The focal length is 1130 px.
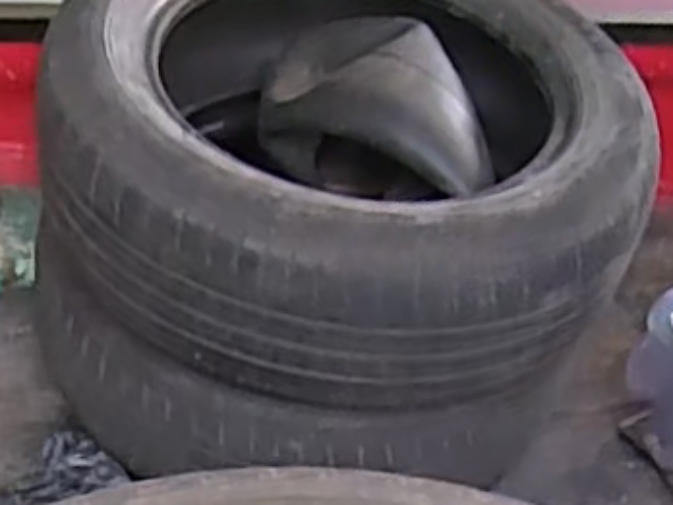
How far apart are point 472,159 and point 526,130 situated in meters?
0.127

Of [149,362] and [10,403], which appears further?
[10,403]

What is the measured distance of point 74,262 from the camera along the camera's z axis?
3.207 feet

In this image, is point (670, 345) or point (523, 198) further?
point (670, 345)

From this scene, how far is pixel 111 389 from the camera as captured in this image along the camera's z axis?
102.2cm

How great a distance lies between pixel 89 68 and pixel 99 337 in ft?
0.772

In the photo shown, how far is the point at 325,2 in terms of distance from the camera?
1.354 metres

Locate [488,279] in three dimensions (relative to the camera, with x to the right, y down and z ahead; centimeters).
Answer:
(11.6, 2.1, 86.3)

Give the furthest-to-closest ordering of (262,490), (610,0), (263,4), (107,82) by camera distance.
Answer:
(610,0)
(263,4)
(107,82)
(262,490)

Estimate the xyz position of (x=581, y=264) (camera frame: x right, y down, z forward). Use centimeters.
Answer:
(19.8, 0.9, 91.4)

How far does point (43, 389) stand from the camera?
1160 mm

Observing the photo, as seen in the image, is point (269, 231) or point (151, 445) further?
point (151, 445)

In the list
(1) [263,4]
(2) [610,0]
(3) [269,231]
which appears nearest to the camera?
(3) [269,231]

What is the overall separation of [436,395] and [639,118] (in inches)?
12.21

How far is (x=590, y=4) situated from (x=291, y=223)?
1094 millimetres

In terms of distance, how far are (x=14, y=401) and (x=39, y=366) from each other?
4.6 cm

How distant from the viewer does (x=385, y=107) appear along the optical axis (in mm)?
1058

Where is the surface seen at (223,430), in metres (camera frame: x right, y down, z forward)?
(-0.098, 0.154, 0.976)

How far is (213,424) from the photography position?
97.6cm

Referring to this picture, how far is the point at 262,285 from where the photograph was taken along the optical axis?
0.857m

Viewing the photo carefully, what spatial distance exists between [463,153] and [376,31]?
0.196 metres

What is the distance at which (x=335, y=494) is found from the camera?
1.685 ft

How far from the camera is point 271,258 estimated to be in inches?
33.19
